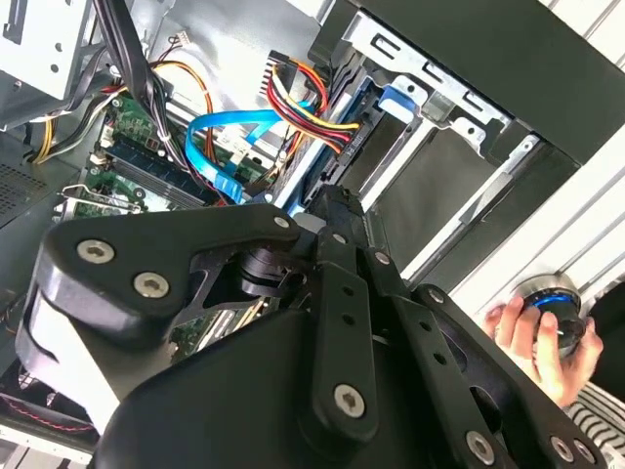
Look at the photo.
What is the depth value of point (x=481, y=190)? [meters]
Approximately 0.189 meters.
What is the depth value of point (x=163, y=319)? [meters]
Approximately 0.067 meters.
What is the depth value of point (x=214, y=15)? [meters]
Approximately 0.301 meters.
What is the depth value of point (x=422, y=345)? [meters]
Approximately 0.085 meters.
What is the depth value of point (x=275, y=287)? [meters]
Approximately 0.109 meters.
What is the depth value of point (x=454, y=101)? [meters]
Approximately 0.166 meters.
